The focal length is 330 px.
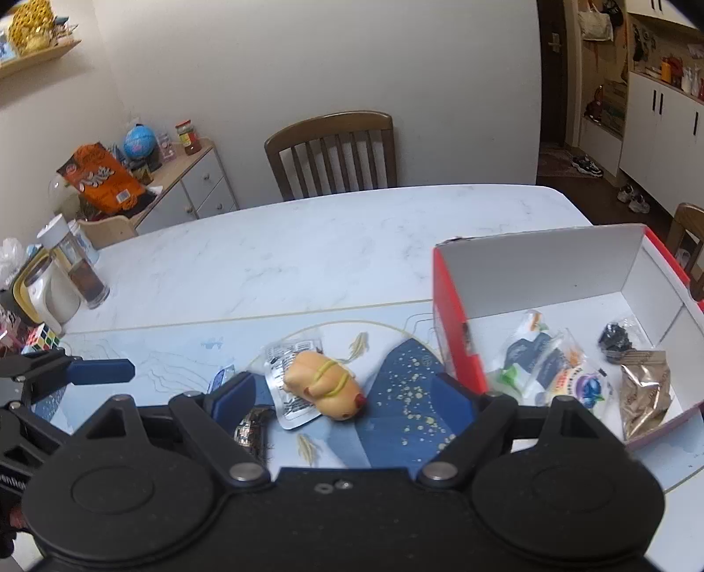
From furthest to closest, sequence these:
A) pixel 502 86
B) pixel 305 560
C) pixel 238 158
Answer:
pixel 238 158
pixel 502 86
pixel 305 560

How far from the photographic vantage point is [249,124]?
1058 millimetres

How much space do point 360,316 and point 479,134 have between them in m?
1.033

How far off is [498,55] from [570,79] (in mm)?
2012

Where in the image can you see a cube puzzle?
[44, 339]

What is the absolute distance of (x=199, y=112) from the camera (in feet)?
3.309

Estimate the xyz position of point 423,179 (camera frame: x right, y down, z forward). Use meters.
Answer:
(0.307, -0.474, 1.198)

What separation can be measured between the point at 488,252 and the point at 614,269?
0.628 ft

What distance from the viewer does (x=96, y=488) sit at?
0.039m

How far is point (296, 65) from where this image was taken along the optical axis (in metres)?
0.898

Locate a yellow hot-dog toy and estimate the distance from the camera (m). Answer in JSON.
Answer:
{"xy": [323, 383], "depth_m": 0.273}

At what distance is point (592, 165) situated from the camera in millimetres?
1896

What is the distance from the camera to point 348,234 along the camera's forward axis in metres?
0.508

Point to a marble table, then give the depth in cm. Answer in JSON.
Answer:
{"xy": [308, 255], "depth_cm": 48.9}

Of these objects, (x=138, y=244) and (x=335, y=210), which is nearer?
(x=335, y=210)

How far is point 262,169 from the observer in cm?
119.5

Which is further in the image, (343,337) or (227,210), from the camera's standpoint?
(227,210)

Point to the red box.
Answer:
(444, 308)

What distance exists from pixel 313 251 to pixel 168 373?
0.904ft

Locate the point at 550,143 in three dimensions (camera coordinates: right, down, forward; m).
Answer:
(1.889, -1.443, 2.321)

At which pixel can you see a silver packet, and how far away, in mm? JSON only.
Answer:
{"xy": [292, 412], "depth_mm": 304}

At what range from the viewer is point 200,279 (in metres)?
0.505
